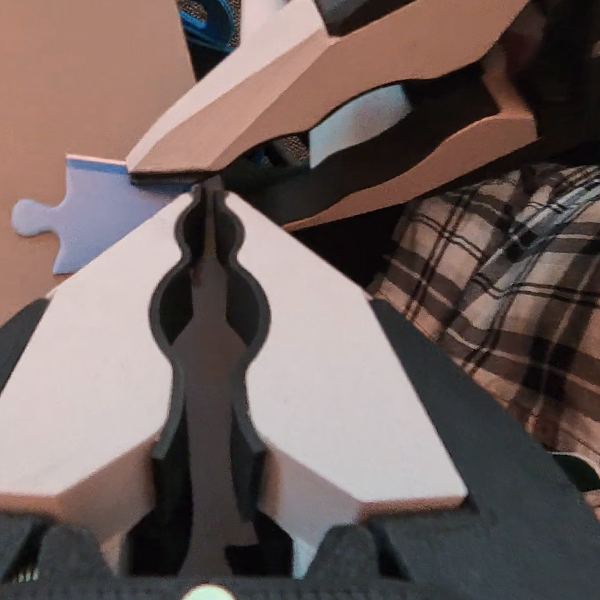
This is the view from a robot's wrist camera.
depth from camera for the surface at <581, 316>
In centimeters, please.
27.8 centimeters.
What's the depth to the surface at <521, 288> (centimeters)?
30.1 centimeters.
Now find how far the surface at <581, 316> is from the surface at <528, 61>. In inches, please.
6.6 inches.
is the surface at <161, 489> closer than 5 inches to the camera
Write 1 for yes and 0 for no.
1
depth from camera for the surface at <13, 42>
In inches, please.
5.0 inches.
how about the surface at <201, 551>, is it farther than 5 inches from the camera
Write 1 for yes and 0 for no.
1
